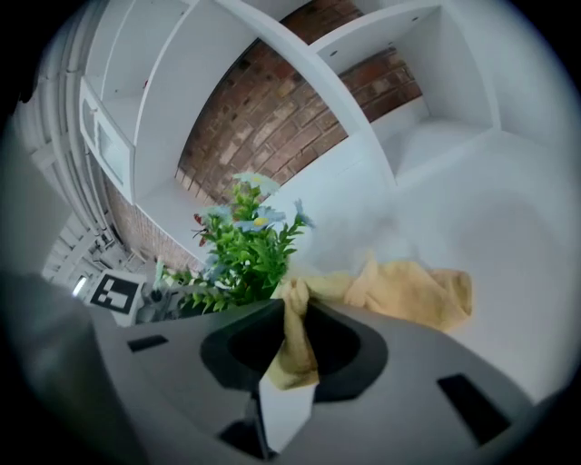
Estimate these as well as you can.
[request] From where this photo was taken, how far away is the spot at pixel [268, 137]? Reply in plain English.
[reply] Seen from the camera, the spot at pixel [268, 137] lies at a depth of 463 mm.
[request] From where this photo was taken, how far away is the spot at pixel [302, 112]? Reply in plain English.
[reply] Seen from the camera, the spot at pixel [302, 112] lies at a depth of 386 mm.
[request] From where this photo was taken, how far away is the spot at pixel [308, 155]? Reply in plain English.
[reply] Seen from the camera, the spot at pixel [308, 155] lies at a depth of 489 mm.
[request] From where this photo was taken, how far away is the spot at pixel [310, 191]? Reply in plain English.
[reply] Seen from the camera, the spot at pixel [310, 191] lies at a depth of 492 mm.
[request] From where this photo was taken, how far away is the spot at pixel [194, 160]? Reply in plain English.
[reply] Seen from the camera, the spot at pixel [194, 160] lies at a depth of 560 mm.
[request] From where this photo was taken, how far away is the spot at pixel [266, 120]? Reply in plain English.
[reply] Seen from the camera, the spot at pixel [266, 120] lies at a depth of 420 mm.
